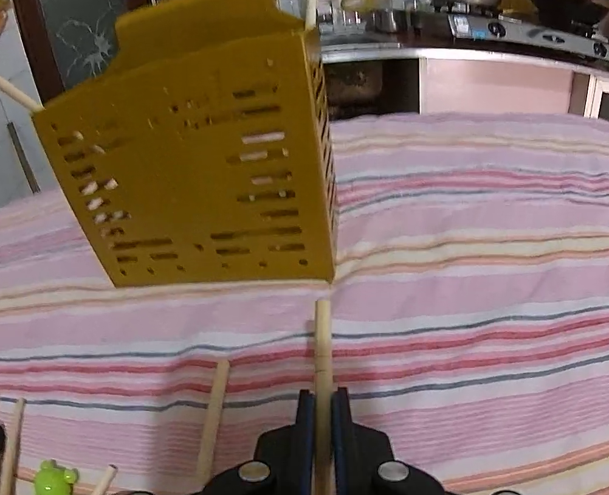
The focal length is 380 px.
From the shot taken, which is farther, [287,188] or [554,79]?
[554,79]

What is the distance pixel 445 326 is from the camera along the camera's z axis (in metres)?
0.162

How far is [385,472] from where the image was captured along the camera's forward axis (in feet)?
0.225

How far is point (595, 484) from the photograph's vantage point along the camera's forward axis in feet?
0.290

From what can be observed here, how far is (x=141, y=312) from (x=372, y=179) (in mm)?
182

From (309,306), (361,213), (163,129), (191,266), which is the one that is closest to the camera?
(163,129)

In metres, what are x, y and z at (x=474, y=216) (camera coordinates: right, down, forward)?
(0.109, -0.023, 0.224)

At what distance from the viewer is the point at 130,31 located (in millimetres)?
193

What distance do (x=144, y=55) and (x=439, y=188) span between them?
219 millimetres

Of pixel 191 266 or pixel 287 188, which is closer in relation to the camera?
pixel 287 188

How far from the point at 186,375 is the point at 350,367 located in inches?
3.00

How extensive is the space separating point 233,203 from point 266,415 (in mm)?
101

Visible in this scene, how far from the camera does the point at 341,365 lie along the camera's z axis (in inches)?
6.12

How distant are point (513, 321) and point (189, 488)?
16.2 cm

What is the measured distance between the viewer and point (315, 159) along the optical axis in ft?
0.542

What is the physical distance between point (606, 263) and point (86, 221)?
0.317m

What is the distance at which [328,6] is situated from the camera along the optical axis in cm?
115.8

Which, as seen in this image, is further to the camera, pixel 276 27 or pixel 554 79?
pixel 554 79

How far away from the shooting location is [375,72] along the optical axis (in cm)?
94.3

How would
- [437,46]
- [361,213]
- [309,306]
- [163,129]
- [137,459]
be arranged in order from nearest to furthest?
[137,459] → [163,129] → [309,306] → [361,213] → [437,46]

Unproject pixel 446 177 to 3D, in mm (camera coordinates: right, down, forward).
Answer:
(104, -55, 262)

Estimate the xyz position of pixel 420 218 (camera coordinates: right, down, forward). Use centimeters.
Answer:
(7.3, -1.9, 22.9)

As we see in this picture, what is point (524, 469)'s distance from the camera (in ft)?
0.339
